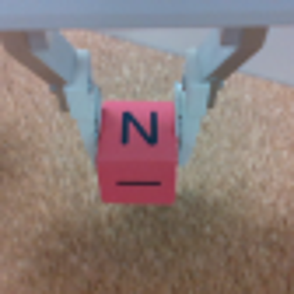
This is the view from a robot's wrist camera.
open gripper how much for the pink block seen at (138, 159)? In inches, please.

1.4 inches

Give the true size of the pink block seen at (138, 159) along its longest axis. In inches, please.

2.0 inches

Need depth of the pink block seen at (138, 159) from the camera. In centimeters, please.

17.0 centimeters

